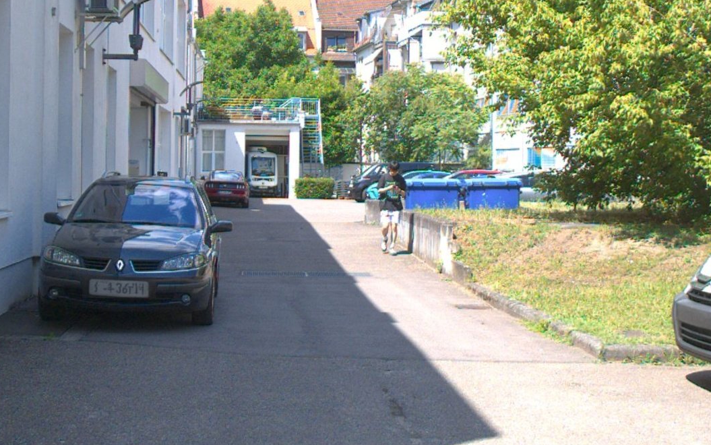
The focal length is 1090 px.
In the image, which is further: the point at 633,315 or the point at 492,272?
the point at 492,272

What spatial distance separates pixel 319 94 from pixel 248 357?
61417 millimetres

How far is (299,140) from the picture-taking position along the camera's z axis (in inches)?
2551

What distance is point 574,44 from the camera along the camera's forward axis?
17.9m

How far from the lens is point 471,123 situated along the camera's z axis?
209 feet

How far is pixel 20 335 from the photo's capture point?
1003cm

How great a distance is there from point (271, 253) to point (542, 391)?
522 inches

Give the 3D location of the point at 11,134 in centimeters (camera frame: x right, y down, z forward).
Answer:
(-358, -87, 1111)

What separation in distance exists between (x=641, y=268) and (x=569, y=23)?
4.57 meters

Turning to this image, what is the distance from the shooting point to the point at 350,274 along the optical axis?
17.8 m

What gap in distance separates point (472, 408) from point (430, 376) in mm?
1235

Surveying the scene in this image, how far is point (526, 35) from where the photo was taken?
1923 centimetres

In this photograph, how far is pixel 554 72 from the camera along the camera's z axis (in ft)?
57.3

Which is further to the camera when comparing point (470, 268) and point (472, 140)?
point (472, 140)

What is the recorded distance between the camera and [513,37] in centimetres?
1916

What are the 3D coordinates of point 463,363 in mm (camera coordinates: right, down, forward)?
(914, 1139, 9468)

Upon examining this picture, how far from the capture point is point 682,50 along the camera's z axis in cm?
1642

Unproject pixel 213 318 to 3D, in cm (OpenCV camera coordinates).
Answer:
(-144, 93, 1099)

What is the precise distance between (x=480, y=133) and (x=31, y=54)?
57.7 metres

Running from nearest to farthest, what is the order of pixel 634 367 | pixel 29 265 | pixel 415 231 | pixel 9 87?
pixel 634 367 → pixel 9 87 → pixel 29 265 → pixel 415 231

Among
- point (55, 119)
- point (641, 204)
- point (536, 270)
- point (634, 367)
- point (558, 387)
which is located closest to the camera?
point (558, 387)

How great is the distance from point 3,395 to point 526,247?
1056 centimetres

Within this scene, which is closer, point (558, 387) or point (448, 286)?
point (558, 387)
